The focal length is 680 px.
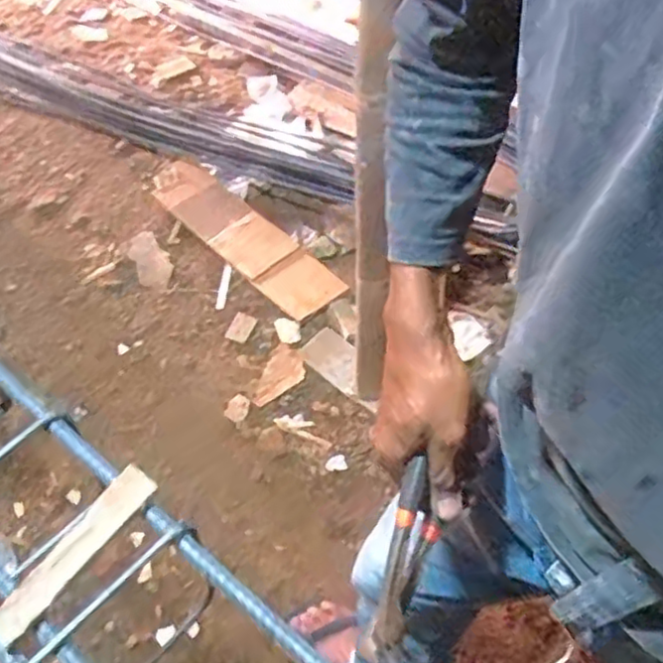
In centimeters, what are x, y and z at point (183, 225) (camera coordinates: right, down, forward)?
(-36.0, -25.5, 161.8)

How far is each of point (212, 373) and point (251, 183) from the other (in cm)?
54.3

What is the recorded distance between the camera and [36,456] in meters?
1.306

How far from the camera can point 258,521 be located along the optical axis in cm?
126.0

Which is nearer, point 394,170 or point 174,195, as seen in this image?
point 394,170

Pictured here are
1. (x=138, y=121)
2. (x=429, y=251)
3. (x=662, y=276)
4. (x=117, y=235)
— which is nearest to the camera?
(x=662, y=276)

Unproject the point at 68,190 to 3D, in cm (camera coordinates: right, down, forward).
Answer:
(-66.9, -36.0, 168.2)

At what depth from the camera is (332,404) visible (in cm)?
139.2

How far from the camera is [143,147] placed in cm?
175.9

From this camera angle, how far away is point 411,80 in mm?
453

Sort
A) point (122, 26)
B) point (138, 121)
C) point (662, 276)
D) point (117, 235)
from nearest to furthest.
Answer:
point (662, 276) → point (117, 235) → point (138, 121) → point (122, 26)

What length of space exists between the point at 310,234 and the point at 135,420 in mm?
593

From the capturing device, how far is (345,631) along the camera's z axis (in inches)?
43.87

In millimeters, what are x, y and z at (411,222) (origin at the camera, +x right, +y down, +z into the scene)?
(55, -76, 477)

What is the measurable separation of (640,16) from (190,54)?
1995 mm

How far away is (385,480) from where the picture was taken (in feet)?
4.309

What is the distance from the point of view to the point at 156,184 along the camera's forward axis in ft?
5.533

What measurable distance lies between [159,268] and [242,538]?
2.153ft

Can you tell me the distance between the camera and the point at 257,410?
1.384 m

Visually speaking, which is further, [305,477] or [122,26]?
[122,26]

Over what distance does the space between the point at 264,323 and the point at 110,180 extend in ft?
1.963

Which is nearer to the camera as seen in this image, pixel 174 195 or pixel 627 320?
pixel 627 320

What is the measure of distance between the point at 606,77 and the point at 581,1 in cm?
3.3
